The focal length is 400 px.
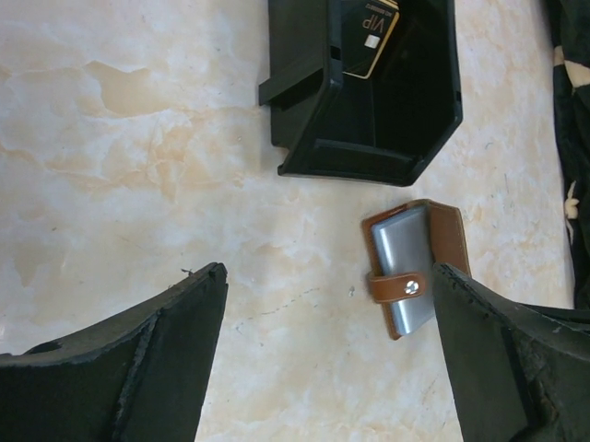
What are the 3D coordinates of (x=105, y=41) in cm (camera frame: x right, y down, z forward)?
(-10.0, -9.5, 21.9)

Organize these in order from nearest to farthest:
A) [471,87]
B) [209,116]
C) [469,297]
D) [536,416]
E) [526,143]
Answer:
[536,416], [469,297], [209,116], [471,87], [526,143]

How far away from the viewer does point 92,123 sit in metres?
0.213

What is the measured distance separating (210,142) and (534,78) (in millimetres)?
487

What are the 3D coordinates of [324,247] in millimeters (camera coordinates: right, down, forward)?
(22, 19, 292)

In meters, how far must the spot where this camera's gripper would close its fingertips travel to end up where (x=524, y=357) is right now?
0.080

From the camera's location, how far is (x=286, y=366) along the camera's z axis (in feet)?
0.876

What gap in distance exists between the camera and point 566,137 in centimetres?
54.1

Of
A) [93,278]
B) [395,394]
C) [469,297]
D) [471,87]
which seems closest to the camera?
[469,297]

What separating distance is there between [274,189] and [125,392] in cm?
20.1

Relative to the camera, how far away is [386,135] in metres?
0.317

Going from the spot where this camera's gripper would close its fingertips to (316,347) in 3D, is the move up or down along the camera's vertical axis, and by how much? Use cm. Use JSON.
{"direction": "down", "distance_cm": 7.0}

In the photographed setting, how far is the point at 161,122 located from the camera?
9.17 inches

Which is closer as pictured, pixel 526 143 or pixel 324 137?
pixel 324 137

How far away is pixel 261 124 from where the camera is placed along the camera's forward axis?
0.885 feet

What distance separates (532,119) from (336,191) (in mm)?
369

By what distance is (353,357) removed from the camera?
0.301 m

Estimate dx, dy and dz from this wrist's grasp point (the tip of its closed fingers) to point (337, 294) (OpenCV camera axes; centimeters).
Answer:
(2.0, 3.5, 14.8)

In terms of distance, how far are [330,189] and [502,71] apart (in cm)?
32.6

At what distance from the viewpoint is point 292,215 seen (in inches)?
10.97

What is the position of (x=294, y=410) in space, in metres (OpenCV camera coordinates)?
(0.000, 0.128, 0.268)

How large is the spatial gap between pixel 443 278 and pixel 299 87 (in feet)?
0.491

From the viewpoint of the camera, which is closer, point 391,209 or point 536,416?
point 536,416

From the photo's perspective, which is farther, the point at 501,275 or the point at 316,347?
the point at 501,275

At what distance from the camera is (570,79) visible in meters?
0.534

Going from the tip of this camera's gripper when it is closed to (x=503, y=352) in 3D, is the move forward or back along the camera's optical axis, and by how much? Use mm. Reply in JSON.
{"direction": "back", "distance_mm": 65}

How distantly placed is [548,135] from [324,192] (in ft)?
1.376
